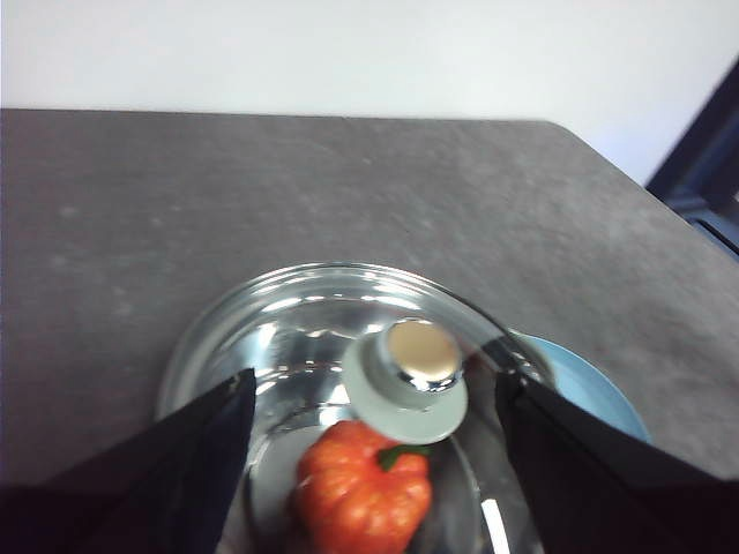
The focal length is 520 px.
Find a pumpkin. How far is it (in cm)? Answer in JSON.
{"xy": [364, 489], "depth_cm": 28.3}
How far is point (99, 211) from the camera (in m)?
0.548
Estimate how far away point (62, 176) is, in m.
0.573
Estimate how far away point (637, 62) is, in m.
1.118
